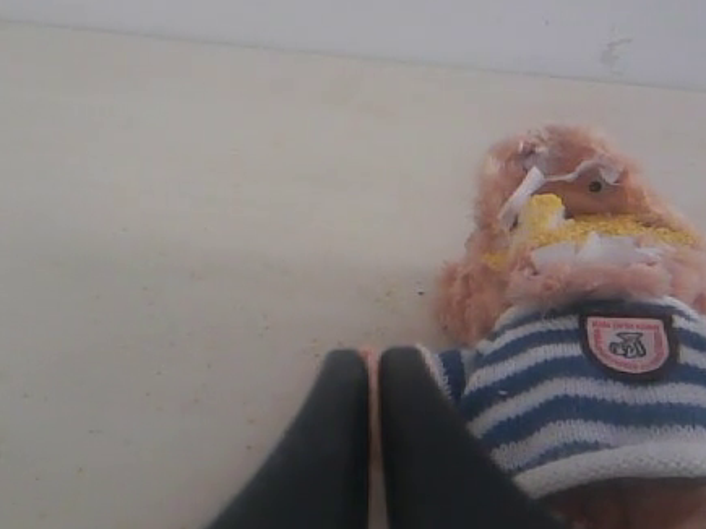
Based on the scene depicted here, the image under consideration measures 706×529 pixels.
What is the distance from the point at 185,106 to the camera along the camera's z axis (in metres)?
0.554

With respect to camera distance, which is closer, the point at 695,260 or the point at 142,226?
the point at 695,260

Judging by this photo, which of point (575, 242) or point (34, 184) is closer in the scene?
point (575, 242)

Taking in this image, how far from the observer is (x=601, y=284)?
11.53 inches

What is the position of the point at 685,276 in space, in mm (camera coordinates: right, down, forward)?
(123, 4, 297)

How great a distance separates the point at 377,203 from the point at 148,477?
0.212m

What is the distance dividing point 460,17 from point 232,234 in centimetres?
26.6

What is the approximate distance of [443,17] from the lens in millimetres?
591

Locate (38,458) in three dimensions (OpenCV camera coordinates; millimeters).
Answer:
(-126, 77, 334)

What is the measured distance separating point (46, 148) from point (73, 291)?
0.461 ft

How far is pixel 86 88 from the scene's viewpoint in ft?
1.865

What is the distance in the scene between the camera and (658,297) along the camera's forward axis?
28.6 centimetres

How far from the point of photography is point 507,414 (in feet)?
0.869

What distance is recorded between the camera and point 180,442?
34.1 centimetres

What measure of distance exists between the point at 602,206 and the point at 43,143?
35.3 cm

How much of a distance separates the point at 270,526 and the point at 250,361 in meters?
0.301

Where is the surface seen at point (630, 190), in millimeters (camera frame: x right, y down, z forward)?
(118, -31, 337)

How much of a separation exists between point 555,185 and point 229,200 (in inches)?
8.11

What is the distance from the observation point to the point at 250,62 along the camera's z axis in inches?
24.06

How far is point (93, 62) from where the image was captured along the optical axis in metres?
0.600

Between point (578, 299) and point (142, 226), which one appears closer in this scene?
point (578, 299)
